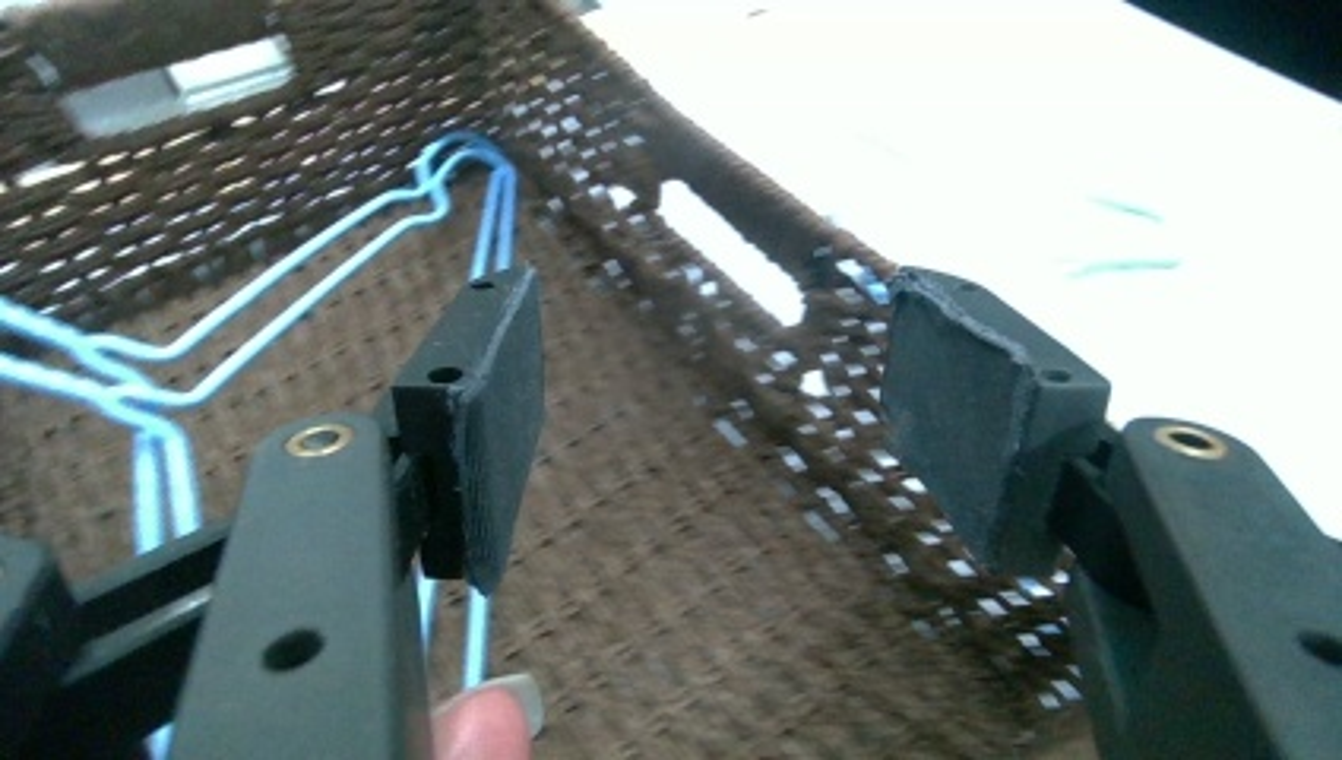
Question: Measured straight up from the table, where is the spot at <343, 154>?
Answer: Its height is 2.8cm.

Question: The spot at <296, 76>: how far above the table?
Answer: It's 7.1cm up.

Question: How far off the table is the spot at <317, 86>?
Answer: Its height is 6.4cm.

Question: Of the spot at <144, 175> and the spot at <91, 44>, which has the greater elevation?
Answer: It's the spot at <91, 44>.

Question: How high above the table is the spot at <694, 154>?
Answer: Its height is 9.8cm.

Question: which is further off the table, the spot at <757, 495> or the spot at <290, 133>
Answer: It's the spot at <290, 133>.

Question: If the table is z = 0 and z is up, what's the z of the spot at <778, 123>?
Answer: Its height is 0.0cm.

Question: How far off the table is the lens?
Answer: It's 24.1cm up.

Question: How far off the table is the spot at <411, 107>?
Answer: It's 4.1cm up.

